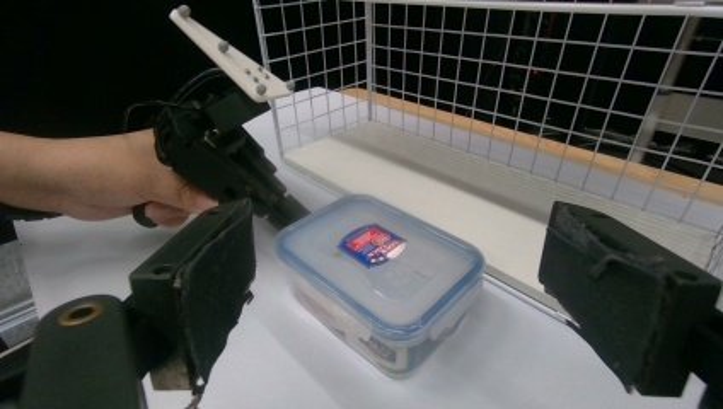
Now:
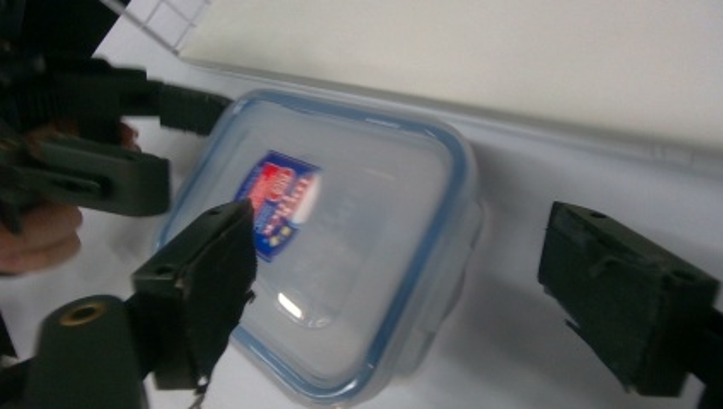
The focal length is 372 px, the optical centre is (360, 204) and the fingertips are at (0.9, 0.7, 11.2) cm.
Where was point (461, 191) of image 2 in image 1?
[477, 273]
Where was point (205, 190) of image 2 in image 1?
[322, 226]
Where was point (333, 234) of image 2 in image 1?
[409, 268]
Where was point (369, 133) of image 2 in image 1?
[432, 238]
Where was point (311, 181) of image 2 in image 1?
[400, 243]
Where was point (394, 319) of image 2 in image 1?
[437, 310]
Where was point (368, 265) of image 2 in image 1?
[426, 286]
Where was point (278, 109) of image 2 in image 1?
[382, 208]
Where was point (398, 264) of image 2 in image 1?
[442, 290]
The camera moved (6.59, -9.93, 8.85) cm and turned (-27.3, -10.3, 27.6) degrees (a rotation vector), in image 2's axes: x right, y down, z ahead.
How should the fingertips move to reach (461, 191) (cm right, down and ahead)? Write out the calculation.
In image 1: (477, 273)
Lens distortion: small
With the camera's turn undone = (477, 273) rotated by (27.3, 10.3, -27.6) degrees = (541, 5)
Parallax in y = 5 - 191 = -186 px
Pixels from centre = 5 - 204 = -199 px
Depth = (focal length · move down - pixels from centre · move ahead) / parallax = (372 · (-9.93) - (-199) · 8.85) / (-186) = (-3693.96 - (-1761.15)) / (-186) = -1932.81 / (-186) = 10.4 cm
Right of the camera = (x - centre x) · depth / focal length = (461 - 360) · 10.4 / 372 = 2.8 cm
Down from the camera = (y - centre y) · depth / focal length = (191 - 204) · 10.4 / 372 = -0.4 cm
Offset = (right, down, depth) - fingertips = (2.8, -0.4, 10.4) - (0.9, 0.7, 11.2) = (1.9, -1.1, -0.8) cm
Between the fingers? maybe
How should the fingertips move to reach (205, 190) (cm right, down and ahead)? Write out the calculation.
In image 1: (322, 226)
Lens distortion: small
With the camera's turn undone = (322, 226) rotated by (27.3, 10.3, -27.6) degrees = (358, 46)
Parallax in x = 358 - 205 = 153 px
Pixels from centre = 358 - 360 = -2 px
Depth = (focal length · move right - pixels from centre · move ahead) / parallax = (372 · 6.59 - (-2) · 8.85) / 153 = (2451.48 - (-17.7)) / 153 = 2469.18 / 153 = 16.1 cm
Right of the camera = (x - centre x) · depth / focal length = (205 - 360) · 16.1 / 372 = -6.7 cm
Down from the camera = (y - centre y) · depth / focal length = (190 - 204) · 16.1 / 372 = -0.6 cm
Offset = (right, down, depth) - fingertips = (-6.7, -0.6, 16.1) - (0.9, 0.7, 11.2) = (-7.6, -1.3, 4.9) cm
Between the fingers? no
